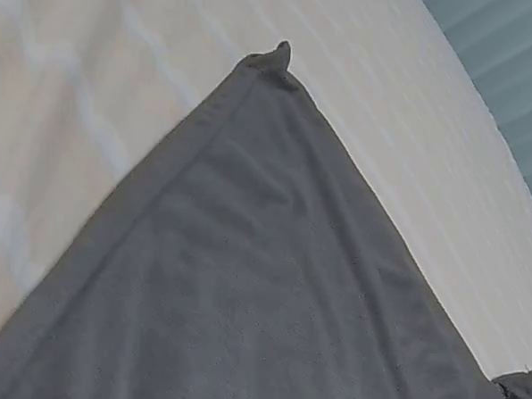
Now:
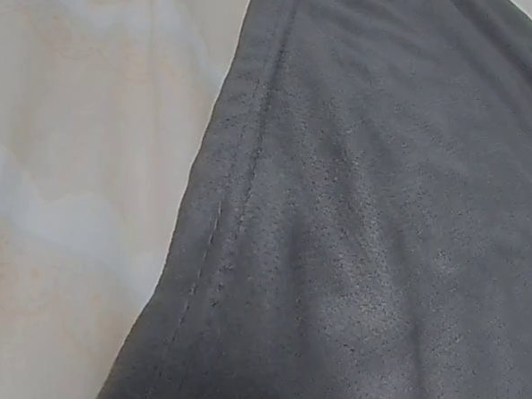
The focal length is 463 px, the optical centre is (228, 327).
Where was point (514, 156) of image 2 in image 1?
[313, 387]
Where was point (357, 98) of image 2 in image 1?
[163, 318]
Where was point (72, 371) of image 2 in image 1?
out of view
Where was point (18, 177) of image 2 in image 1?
out of view
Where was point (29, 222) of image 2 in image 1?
out of view
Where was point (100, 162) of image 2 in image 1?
out of view
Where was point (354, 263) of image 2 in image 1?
out of view
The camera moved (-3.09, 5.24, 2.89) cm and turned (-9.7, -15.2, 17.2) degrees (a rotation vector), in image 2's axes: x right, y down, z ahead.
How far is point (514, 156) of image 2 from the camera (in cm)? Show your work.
Same point in image 1: (313, 387)
Lens distortion: too large to triangulate
Depth ≈ 19.9 cm
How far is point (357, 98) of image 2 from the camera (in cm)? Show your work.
Same point in image 1: (163, 318)
Lens distortion: too large to triangulate
Depth ≈ 16.4 cm
